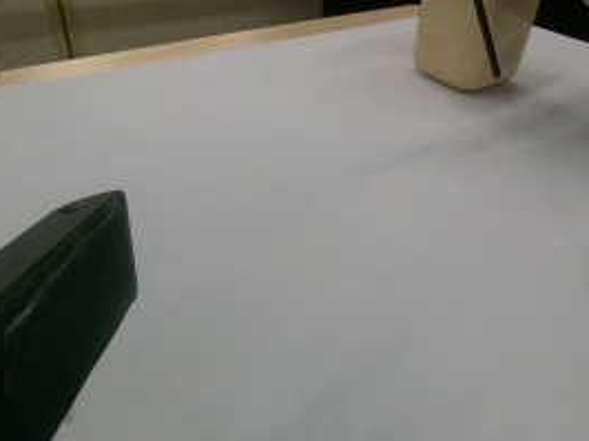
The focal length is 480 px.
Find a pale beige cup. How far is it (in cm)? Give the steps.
Position in the image: (450, 56)
Endpoints: (419, 9), (528, 31)
Span in pixels = √((528 − 419)² + (31 − 9)²) = 111 px
Physical span ≈ 9.7 cm
Distance from the camera = focal length × physical span ÷ span in pixels = 480 × 9.7 ÷ 111 = 41.9 cm
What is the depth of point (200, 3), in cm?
161.5
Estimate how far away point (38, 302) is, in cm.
6.0
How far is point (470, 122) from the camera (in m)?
0.393
